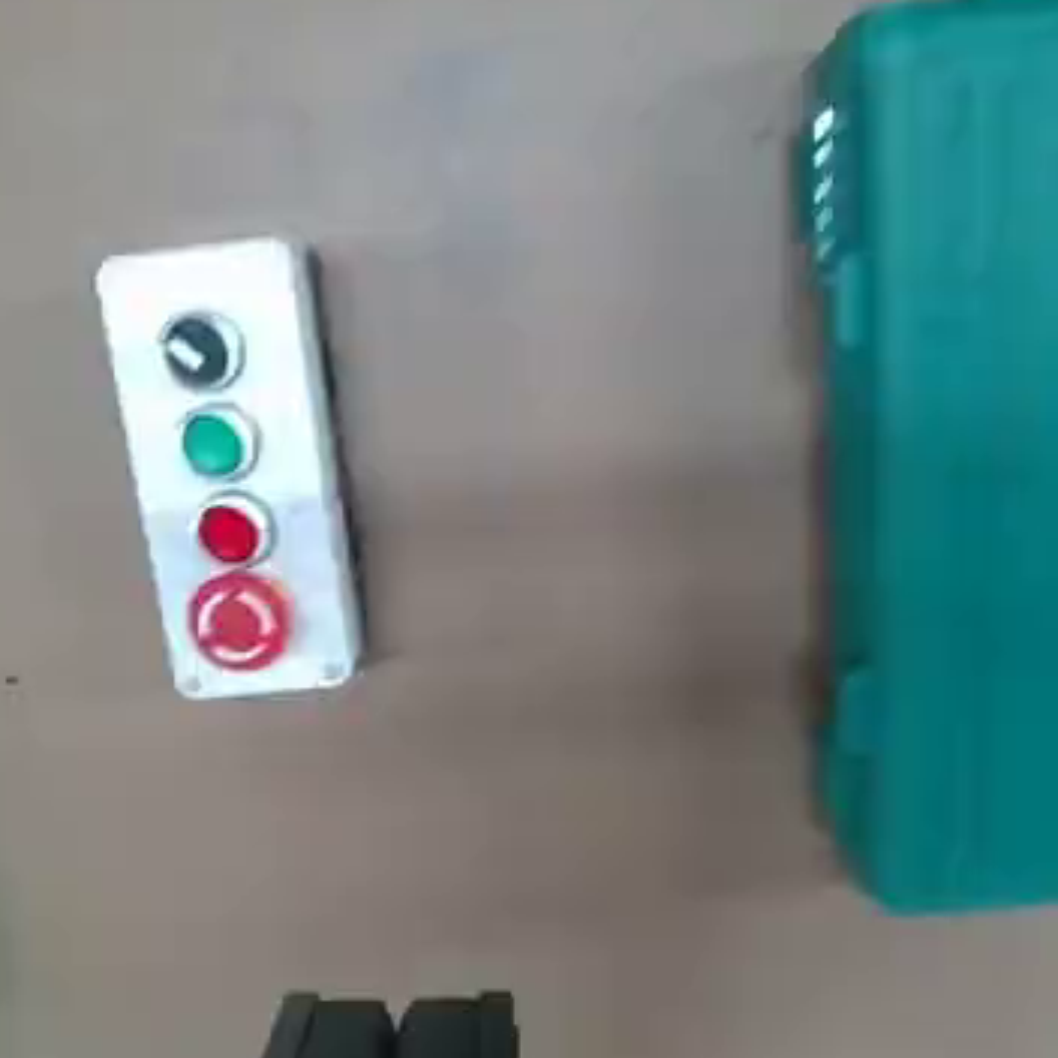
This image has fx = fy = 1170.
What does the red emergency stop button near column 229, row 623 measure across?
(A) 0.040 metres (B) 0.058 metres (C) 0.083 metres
A
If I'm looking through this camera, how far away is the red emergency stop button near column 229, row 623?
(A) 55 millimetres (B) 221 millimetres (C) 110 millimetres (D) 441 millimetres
D
